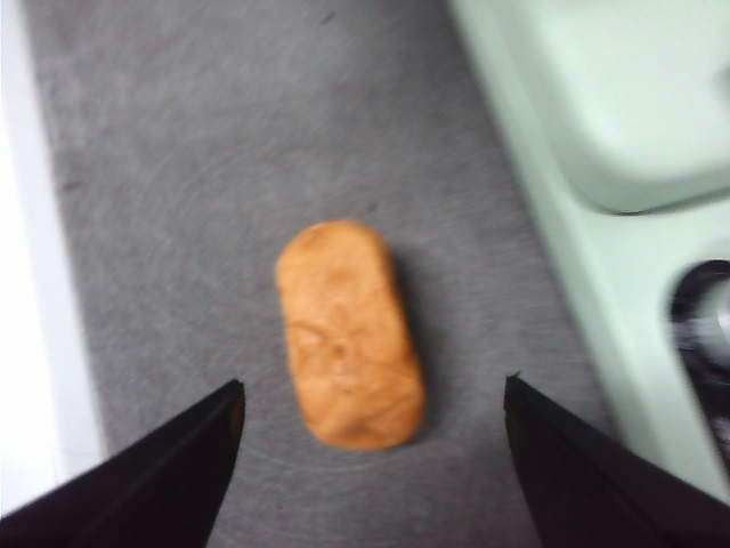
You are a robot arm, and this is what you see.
Question: Checking: how far is the potato at (x=348, y=331) from my camera right now? Measure in meters.
Answer: The potato at (x=348, y=331) sits about 0.192 m away.

Question: Of the two, the surface at (x=557, y=414) and the surface at (x=86, y=227), which is closest to the camera?
Answer: It's the surface at (x=557, y=414).

Question: The potato at (x=348, y=331) is how far from the surface at (x=349, y=437)? Measure in meters.
Answer: 0.040 m or so.

Question: Next, the distance between the surface at (x=135, y=17) and the surface at (x=350, y=399). Measure in meters.
Answer: Around 0.228 m, point to point.

